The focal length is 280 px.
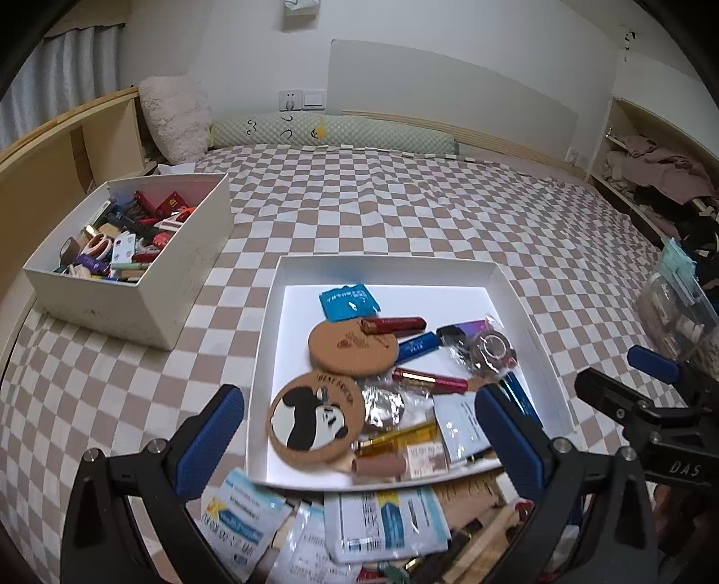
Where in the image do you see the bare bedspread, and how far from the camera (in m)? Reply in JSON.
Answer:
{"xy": [405, 202], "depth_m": 0.558}

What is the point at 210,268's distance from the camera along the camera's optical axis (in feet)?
1.246

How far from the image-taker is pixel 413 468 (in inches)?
7.90

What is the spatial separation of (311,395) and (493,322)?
26.2 centimetres

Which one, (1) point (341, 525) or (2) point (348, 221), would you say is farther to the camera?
(2) point (348, 221)

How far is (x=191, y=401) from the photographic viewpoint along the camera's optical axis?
247mm

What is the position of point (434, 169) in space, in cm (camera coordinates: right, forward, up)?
(23.8, 74.7, 42.5)

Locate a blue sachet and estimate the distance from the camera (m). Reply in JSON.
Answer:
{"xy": [348, 301], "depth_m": 0.348}

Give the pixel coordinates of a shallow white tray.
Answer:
(512, 288)

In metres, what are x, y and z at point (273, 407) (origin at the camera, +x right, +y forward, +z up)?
(-0.082, 0.250, -0.098)

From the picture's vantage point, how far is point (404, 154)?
78.3 cm

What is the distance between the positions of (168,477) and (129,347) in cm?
32.5

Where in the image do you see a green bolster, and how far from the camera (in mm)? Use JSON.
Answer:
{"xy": [333, 135], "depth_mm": 790}

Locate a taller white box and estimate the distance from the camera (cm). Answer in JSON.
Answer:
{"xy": [179, 270], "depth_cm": 28.3}

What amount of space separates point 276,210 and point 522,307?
452 mm

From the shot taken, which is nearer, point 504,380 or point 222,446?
point 222,446

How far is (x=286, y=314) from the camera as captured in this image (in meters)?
0.342

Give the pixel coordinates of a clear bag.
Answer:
[679, 310]

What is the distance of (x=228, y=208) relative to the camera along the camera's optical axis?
0.401m

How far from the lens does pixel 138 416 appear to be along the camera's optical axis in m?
0.215

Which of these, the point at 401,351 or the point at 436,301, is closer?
the point at 401,351

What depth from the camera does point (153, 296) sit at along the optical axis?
0.232m

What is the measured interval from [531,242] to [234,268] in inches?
23.48
